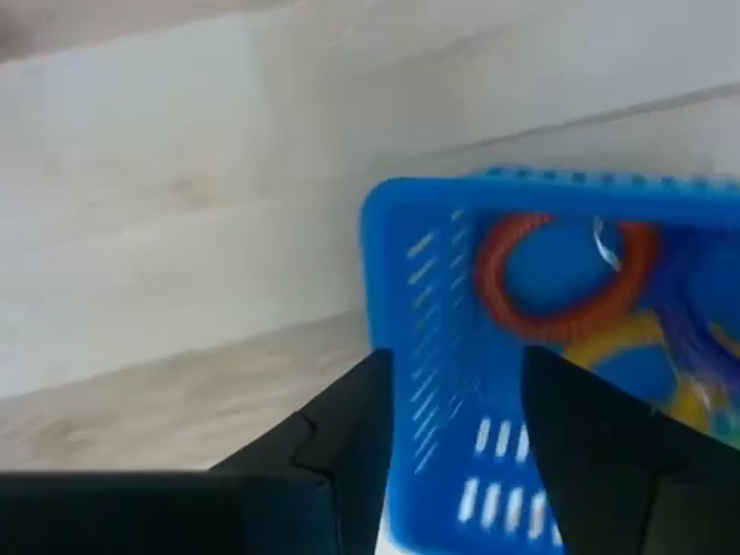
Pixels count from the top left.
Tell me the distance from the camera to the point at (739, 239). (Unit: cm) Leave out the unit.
13.8

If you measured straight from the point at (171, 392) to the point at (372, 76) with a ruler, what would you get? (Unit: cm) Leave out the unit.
12.0

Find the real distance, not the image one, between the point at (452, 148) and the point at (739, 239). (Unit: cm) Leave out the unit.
9.0

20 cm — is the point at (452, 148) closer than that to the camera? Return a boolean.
true

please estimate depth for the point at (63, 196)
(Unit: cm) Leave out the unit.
14.0

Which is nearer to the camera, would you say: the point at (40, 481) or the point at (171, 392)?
point at (40, 481)

